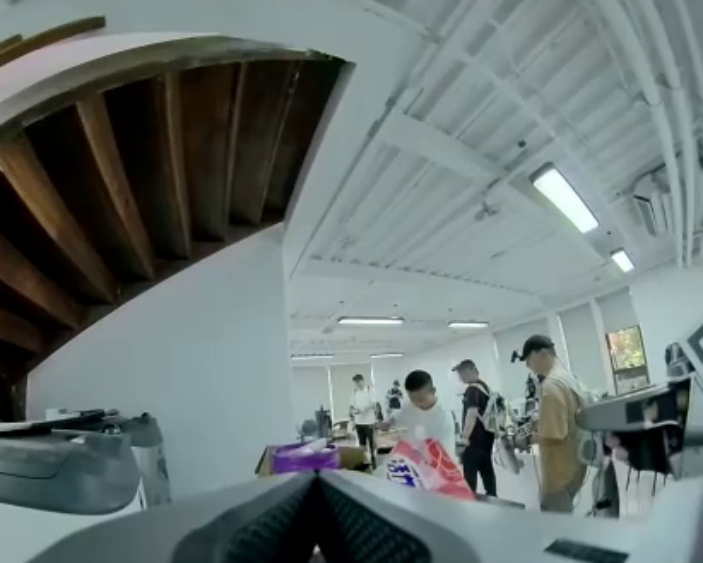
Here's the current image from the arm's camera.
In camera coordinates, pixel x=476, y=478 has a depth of 2.037 metres.
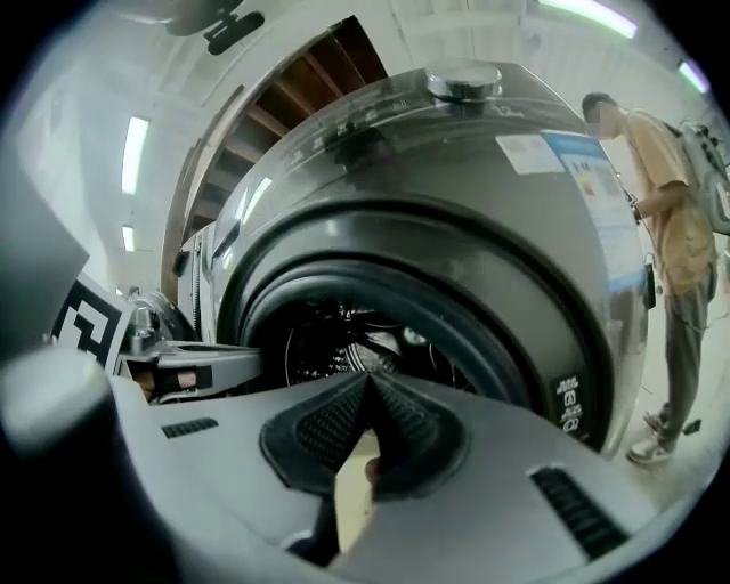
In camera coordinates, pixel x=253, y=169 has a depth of 0.201 metres.
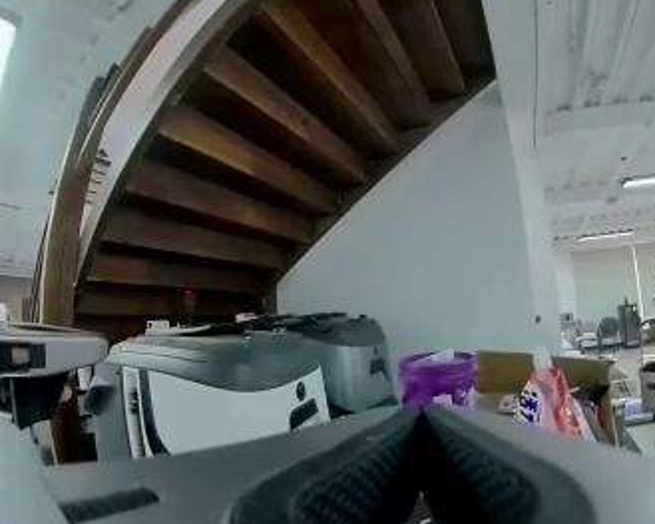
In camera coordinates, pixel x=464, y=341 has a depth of 1.527 metres.
